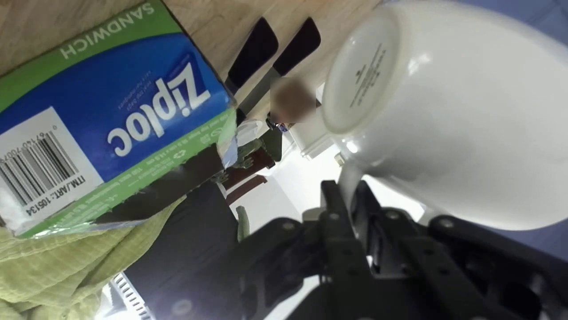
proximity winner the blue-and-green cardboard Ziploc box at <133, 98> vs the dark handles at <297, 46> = the blue-and-green cardboard Ziploc box
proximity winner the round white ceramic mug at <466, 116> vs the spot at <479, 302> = the spot at <479, 302>
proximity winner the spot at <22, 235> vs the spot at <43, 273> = the spot at <22, 235>
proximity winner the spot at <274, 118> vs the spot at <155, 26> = the spot at <155, 26>
